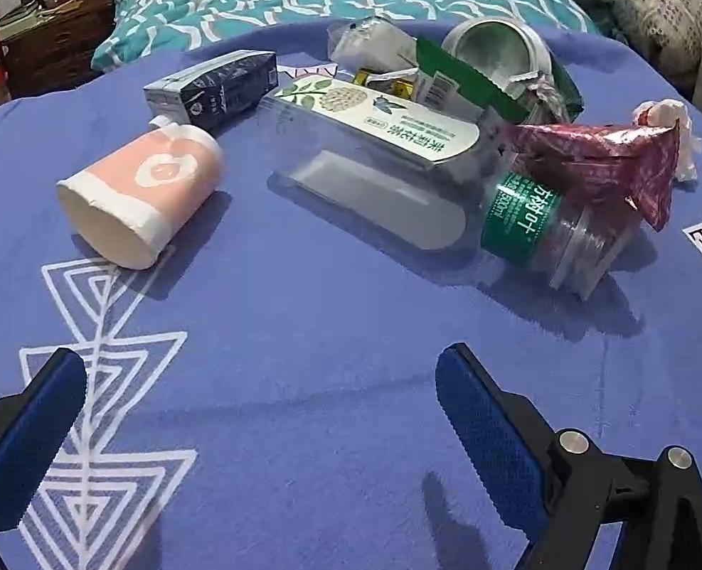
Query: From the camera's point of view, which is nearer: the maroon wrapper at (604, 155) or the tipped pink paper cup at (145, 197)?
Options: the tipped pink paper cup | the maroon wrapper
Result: the maroon wrapper
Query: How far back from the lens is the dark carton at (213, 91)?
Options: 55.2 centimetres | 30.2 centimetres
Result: 30.2 centimetres
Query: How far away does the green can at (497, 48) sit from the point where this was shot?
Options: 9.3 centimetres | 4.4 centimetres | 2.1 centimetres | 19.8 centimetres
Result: 19.8 centimetres
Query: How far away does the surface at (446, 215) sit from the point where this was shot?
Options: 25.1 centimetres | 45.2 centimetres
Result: 25.1 centimetres
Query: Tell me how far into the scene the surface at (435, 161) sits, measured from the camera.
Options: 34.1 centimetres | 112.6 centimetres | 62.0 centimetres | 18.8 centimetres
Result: 18.8 centimetres
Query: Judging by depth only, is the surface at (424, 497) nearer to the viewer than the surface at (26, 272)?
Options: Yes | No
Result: Yes
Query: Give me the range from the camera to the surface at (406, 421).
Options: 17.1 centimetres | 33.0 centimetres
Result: 17.1 centimetres
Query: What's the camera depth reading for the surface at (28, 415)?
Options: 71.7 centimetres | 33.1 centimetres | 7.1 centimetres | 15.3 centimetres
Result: 7.1 centimetres
